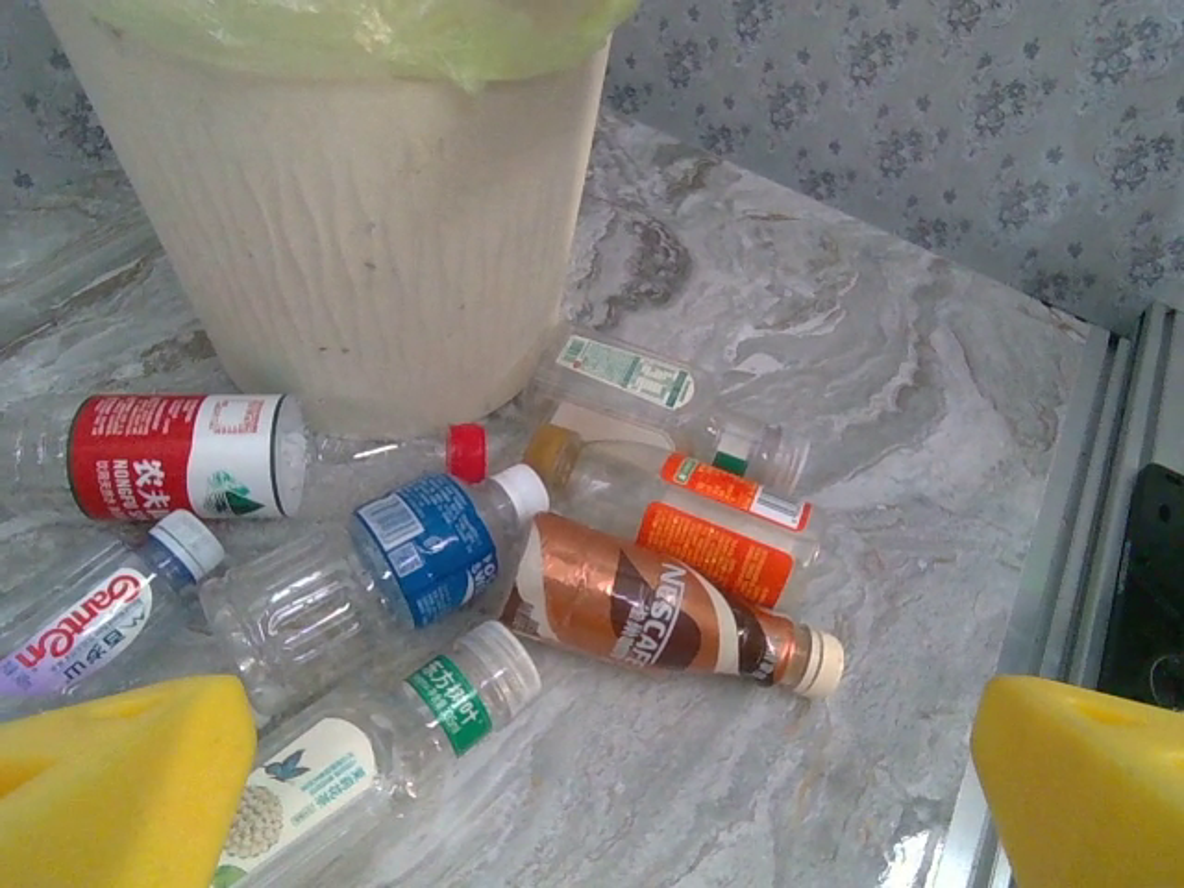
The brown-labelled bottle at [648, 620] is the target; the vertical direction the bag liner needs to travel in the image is down.
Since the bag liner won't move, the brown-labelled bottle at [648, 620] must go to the left in the image to meet it.
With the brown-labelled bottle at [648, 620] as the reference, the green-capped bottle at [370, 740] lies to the left in the picture.
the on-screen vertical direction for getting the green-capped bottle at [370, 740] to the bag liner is up
